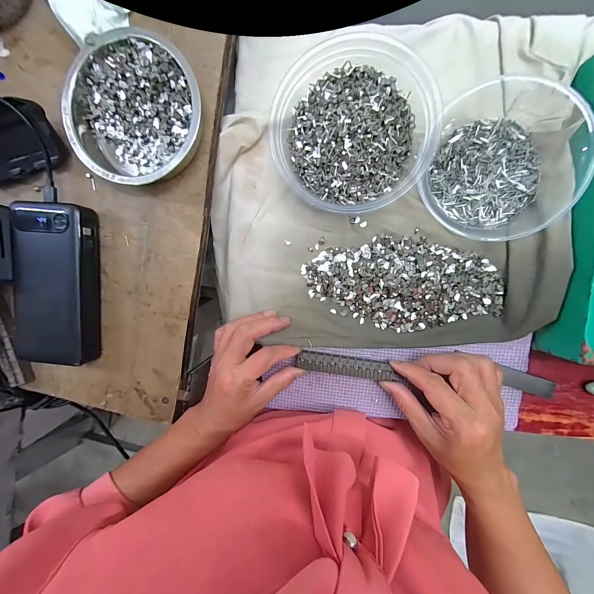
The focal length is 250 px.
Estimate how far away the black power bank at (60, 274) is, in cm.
24.7
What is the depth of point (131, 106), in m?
0.212
